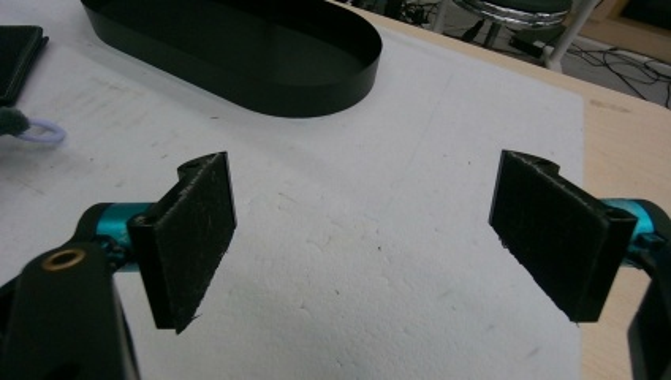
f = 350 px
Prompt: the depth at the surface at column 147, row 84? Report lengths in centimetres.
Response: 27.9 centimetres

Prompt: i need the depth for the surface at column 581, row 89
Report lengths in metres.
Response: 0.368 metres

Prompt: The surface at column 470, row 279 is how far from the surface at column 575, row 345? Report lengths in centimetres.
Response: 5.8 centimetres

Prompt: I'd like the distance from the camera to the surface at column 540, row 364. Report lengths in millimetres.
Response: 168 millimetres

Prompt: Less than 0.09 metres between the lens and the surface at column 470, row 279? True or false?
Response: False

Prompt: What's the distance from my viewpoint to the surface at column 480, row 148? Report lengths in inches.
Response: 10.6 inches

